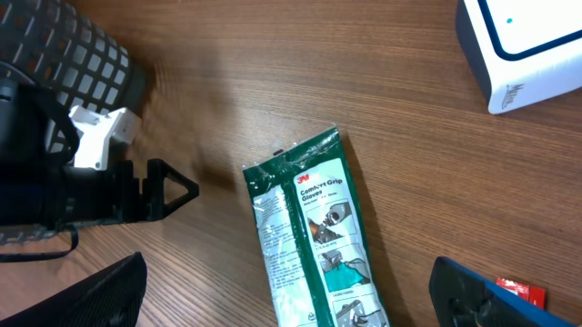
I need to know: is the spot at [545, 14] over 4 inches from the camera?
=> Yes.
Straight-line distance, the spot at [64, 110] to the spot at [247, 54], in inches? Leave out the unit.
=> 10.4
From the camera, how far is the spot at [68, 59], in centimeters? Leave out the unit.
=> 40.1
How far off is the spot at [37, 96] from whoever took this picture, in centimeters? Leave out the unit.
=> 23.0
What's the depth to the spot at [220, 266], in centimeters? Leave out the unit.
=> 38.8
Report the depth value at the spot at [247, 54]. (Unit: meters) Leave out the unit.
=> 0.448
